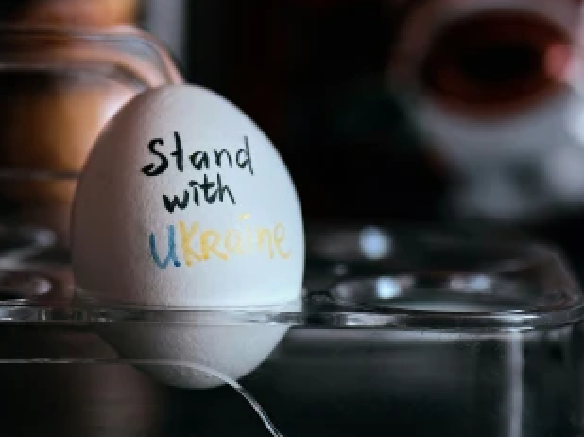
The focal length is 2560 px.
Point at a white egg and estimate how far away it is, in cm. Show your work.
Location: (188, 233)
Opposite edges: (165, 89), (210, 384)
Span in the image = √((210 - 165)² + (384 - 89)²) = 298 px
Physical span ≈ 5.3 cm
Depth = focal length × physical span / span in the image = 2560 × 5.3 / 298 = 45.5 cm
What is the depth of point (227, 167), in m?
0.456
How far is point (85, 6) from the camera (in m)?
0.620
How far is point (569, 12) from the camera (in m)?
0.626
